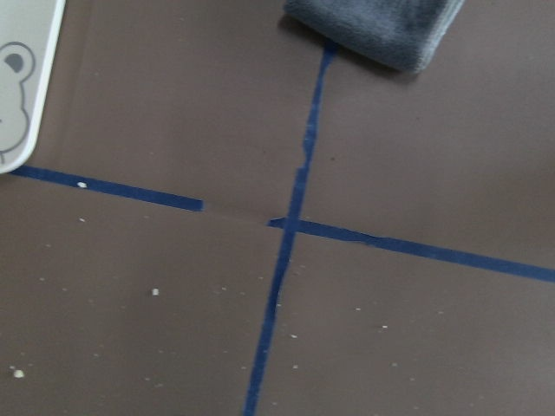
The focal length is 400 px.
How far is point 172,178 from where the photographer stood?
32.3 cm

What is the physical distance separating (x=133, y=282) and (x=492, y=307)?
28.2 centimetres

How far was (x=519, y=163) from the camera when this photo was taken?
0.31 metres

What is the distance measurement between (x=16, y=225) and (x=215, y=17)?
23.5cm

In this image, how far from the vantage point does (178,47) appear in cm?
32.7

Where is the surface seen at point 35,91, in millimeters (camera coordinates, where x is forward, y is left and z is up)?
(328, 199, 95)

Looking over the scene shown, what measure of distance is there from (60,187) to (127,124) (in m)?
0.07

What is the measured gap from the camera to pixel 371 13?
30.7cm

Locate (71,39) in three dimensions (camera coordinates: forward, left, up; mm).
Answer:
(331, 171, 138)

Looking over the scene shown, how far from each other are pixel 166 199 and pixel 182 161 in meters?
0.03

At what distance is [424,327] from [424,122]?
0.525 ft

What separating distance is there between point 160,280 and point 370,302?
0.548 feet

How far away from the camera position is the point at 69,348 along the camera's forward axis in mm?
321

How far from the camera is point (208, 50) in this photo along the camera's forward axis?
326mm

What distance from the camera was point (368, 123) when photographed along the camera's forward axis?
1.045 ft

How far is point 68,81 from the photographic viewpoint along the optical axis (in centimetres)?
32.9

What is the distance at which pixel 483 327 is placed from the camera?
1.015ft

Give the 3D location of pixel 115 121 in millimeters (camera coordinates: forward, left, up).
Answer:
(327, 133, 69)
